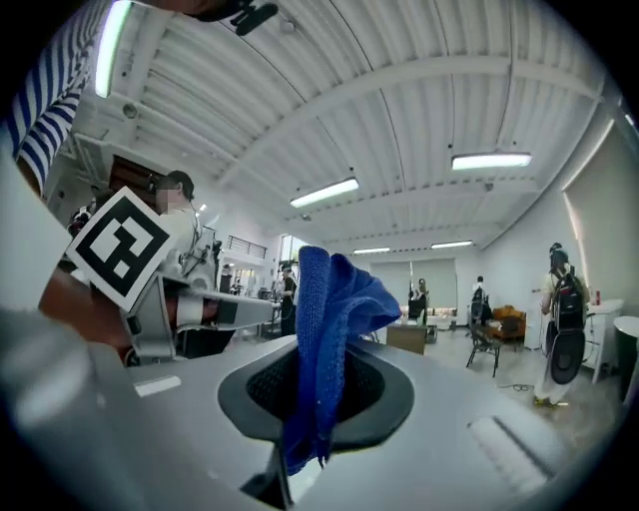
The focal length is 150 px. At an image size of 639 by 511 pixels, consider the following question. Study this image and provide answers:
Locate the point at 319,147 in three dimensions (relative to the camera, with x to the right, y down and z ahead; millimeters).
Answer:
(8, -1548, 1844)

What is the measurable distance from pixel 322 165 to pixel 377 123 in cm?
102.0

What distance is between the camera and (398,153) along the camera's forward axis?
1.77 meters

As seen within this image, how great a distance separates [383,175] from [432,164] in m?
0.81

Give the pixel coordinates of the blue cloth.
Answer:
(325, 340)

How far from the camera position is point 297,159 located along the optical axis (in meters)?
2.07

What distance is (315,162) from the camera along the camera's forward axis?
2.12 m

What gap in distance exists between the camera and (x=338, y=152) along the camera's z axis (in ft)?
6.28

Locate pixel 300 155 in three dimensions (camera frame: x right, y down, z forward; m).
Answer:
(-0.288, -1.526, 1.991)

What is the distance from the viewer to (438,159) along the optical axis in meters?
1.69

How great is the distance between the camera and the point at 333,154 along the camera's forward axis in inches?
77.02

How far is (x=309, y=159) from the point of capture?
2.07 m

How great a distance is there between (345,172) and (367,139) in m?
0.69

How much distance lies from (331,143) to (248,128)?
1134mm

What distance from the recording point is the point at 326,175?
93.98 inches
